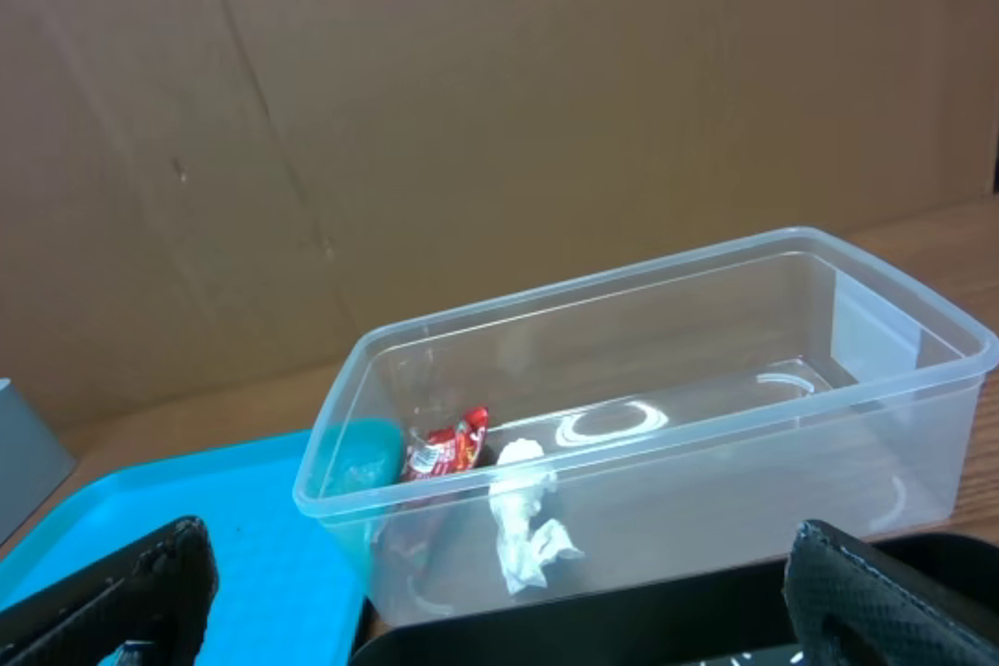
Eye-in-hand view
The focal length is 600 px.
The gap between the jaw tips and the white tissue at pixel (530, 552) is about 20.8 centimeters.
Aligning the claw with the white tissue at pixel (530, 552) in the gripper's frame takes 1.5 centimeters to the right and 14.7 centimeters down.
